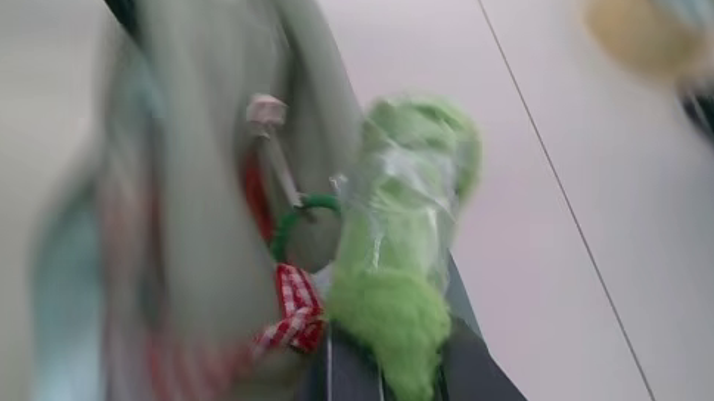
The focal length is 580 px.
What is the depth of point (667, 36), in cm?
45.7
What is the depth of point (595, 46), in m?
0.480
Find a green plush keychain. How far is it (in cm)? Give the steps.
Position in the image: (415, 179)
Edges: (326, 304), (450, 323)
Span in pixels = sqrt((450 - 326)^2 + (323 - 304)^2) = 125 px
Physical span: about 1.8 cm
Depth = focal length * physical span / span in pixels = 580 * 1.8 / 125 = 8.4 cm
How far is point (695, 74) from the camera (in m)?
0.503
